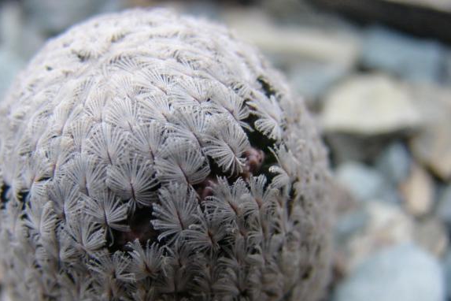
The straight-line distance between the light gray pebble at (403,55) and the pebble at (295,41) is 0.014 m.
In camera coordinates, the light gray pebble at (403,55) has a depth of 0.099 m.
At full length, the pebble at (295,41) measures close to 0.018 m.
